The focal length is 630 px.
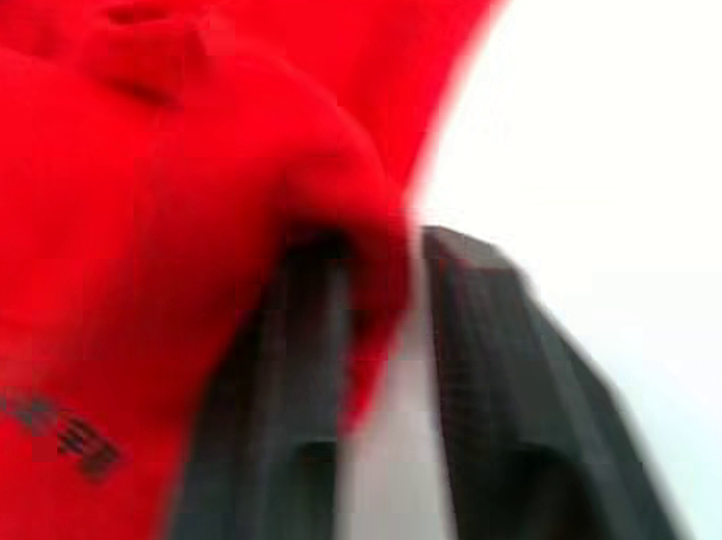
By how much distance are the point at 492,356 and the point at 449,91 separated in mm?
52

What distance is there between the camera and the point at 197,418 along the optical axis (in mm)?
64

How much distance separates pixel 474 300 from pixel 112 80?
8.0 centimetres

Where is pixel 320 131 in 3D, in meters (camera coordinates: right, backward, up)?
(-0.005, -0.077, 0.017)

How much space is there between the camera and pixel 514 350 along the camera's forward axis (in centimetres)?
6.8

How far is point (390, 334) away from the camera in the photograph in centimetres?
9.1

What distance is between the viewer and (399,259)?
0.275ft

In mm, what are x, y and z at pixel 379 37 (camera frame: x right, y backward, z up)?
(3, -103, 39)

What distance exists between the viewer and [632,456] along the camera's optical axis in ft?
0.211

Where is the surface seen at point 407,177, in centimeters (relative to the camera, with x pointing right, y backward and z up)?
(0.7, -10.0, 1.5)

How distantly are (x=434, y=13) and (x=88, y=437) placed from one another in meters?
0.089

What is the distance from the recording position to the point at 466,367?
2.82 inches

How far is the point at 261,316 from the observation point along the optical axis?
0.069m

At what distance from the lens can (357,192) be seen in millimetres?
77

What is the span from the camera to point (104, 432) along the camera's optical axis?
9.7cm

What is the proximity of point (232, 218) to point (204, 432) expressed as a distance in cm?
2.6

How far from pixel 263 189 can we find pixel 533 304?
0.113ft

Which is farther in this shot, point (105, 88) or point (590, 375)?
point (105, 88)
